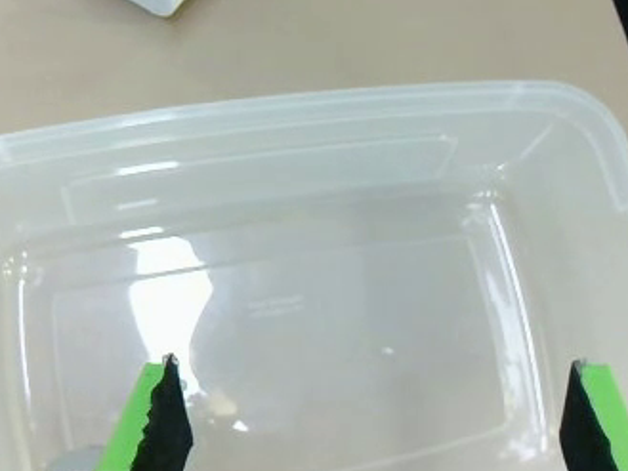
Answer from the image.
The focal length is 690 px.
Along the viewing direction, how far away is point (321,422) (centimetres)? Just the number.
35.4
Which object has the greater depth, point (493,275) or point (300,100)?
point (493,275)
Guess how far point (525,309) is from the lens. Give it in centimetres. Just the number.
38.3
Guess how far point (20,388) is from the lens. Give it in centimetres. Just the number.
33.6
